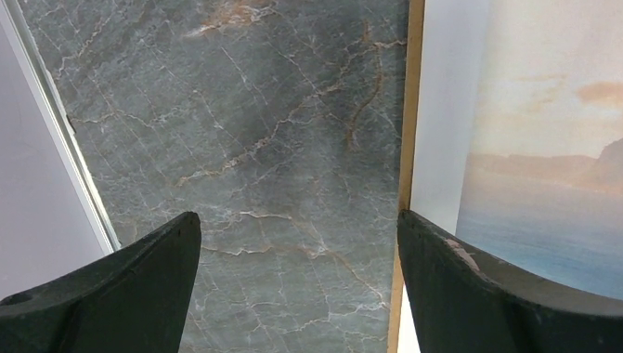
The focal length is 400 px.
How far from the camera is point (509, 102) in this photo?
12.2 cm

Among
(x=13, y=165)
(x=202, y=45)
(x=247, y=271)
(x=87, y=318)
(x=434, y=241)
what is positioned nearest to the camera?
(x=87, y=318)

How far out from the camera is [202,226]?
0.194m

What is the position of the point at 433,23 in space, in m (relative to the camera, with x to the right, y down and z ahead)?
(0.036, -0.046, 0.119)

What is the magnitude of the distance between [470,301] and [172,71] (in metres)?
0.135

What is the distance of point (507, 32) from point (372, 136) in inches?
2.06

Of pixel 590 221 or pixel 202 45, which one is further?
pixel 202 45

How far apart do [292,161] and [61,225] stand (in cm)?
20.8

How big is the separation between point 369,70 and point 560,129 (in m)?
0.060

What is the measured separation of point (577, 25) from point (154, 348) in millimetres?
140

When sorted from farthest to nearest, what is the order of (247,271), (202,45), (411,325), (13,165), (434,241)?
(13,165) → (247,271) → (411,325) → (202,45) → (434,241)

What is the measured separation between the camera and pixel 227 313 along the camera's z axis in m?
0.218

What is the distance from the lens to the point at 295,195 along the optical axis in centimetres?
16.7

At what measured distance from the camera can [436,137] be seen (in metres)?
0.135

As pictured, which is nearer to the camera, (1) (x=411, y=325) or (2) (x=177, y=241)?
(2) (x=177, y=241)

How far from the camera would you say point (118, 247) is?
0.750ft

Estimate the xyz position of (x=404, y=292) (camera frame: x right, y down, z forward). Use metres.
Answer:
(0.039, 0.048, 0.169)

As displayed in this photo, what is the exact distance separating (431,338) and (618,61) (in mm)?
91

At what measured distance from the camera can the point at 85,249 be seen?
289 millimetres

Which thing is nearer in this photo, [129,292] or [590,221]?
[129,292]

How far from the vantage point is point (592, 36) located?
0.354 feet

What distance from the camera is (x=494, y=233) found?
142 millimetres

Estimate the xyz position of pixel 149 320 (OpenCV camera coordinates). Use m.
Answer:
(-0.039, 0.035, 0.097)
